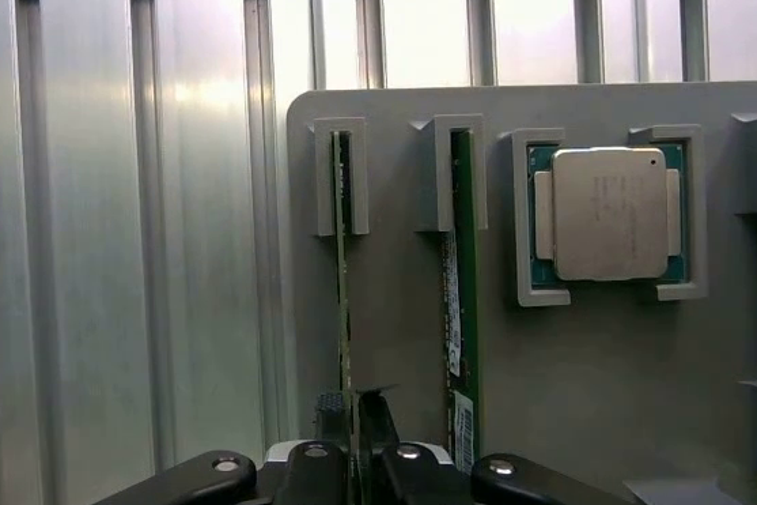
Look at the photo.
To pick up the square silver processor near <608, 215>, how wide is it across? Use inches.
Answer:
Around 1.5in across.
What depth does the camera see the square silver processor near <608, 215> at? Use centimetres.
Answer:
I'd estimate 17.2cm.
